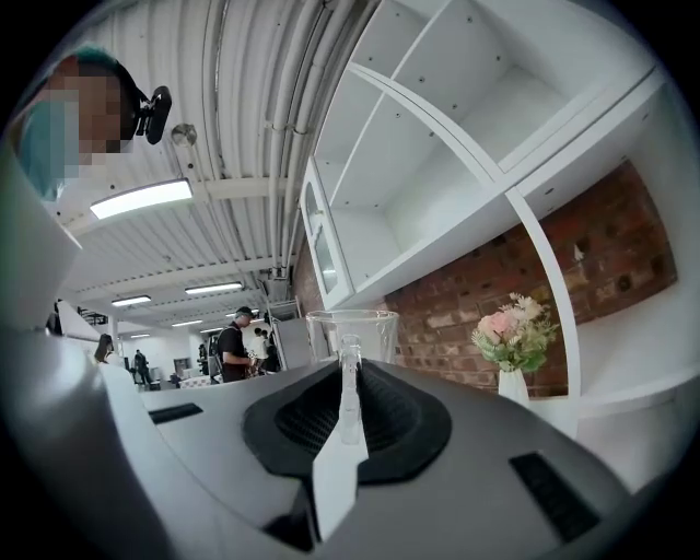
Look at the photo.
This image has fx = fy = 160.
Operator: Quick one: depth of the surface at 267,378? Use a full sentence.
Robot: The depth at the surface at 267,378 is 3.0 inches.
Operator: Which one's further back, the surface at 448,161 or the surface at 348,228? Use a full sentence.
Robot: Comparing how far the surface at 448,161 and the surface at 348,228 are from the camera, the farther is the surface at 348,228.
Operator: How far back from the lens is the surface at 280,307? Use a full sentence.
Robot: Measured from the camera, the surface at 280,307 is 129.7 inches away.
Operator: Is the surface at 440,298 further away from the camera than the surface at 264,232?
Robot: no
